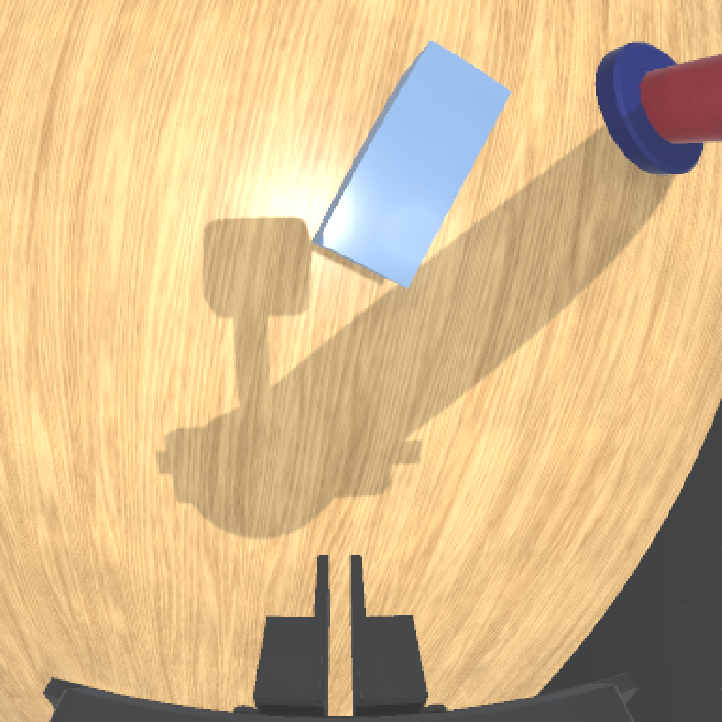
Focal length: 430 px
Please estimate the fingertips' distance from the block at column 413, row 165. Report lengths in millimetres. Estimated at 151 millimetres.
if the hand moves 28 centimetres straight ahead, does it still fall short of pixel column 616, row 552 no
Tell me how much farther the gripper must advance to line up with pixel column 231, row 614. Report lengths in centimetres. Something like 12.7 centimetres.
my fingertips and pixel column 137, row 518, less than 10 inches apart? yes
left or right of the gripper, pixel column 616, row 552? Should be right.
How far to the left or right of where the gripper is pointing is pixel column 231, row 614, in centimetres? 7.9 centimetres left.
